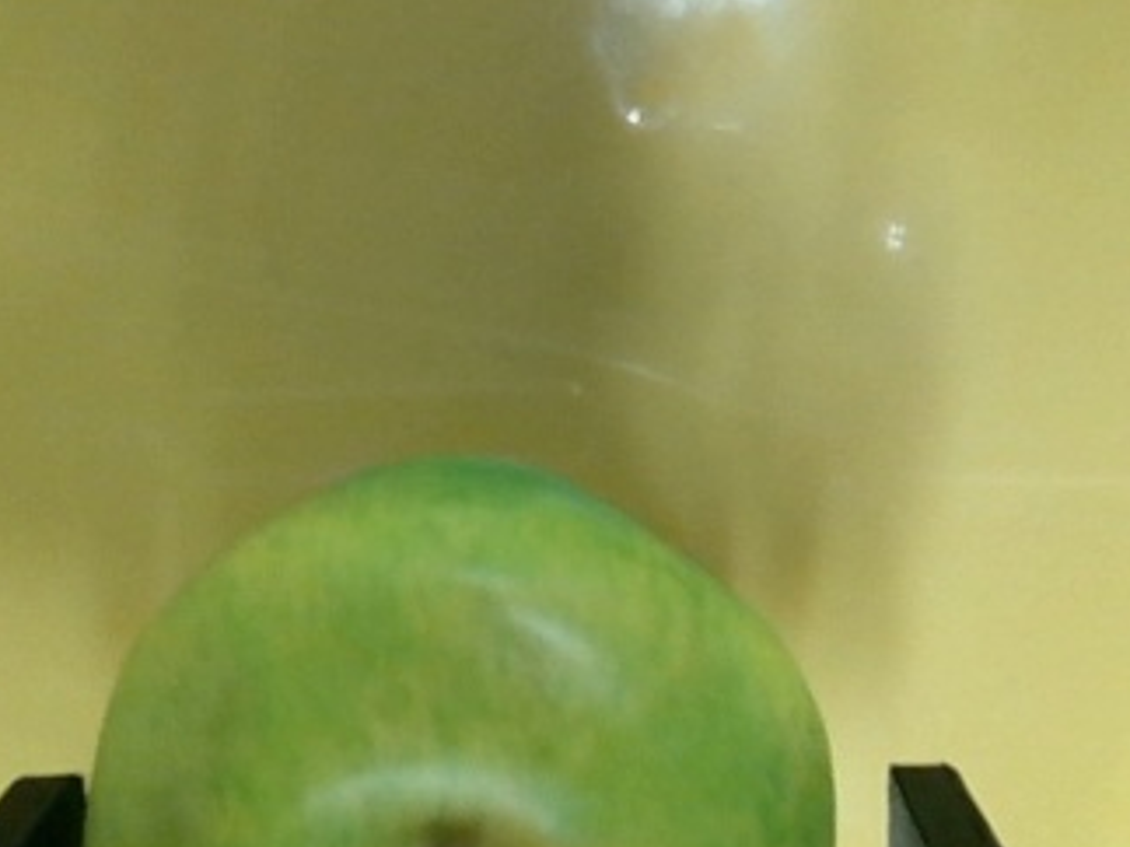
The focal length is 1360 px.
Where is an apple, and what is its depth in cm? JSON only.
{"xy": [467, 778], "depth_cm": 12.0}
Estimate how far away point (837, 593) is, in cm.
19.7
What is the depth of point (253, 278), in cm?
19.1
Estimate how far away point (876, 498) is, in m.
0.20
